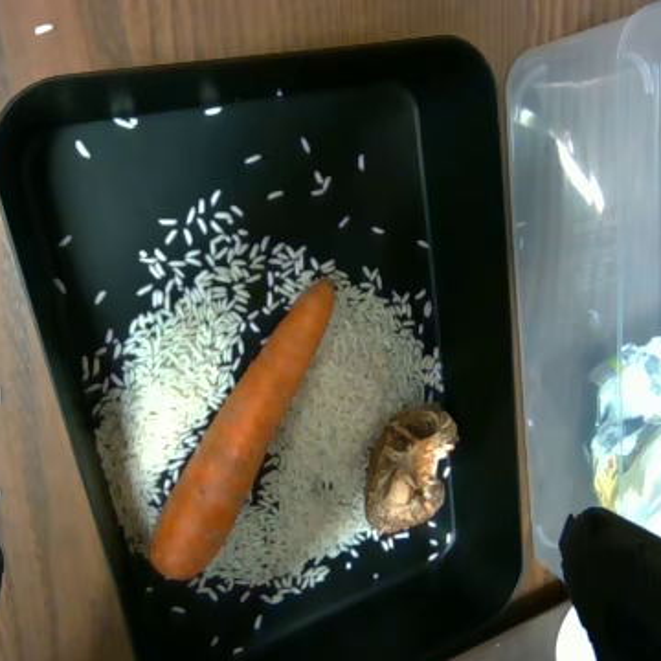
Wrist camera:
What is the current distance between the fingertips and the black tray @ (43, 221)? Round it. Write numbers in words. sixteen centimetres
